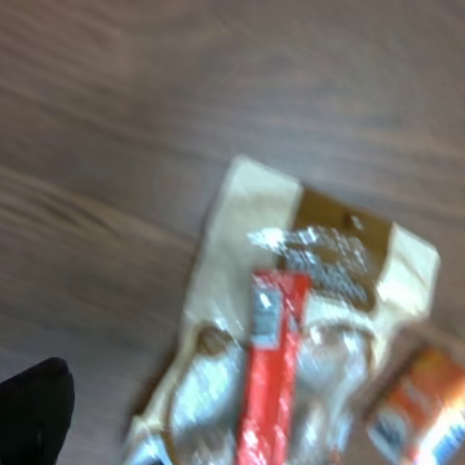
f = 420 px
1. How far to go forward till I'm level with the red stick pack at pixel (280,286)? (in centimetres)
13.0cm forward.
2. What's the forward offset of the cream-and-brown snack bag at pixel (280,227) from the fingertips along the tool axis? (in centimetres)
Around 15.5cm forward.
3. Would the tool's pointing direction hit within 4cm of the red stick pack?
no
4. Give the lateral move that would center the gripper on the cream-and-brown snack bag. (in centimetres)
Probably 0.3cm left.
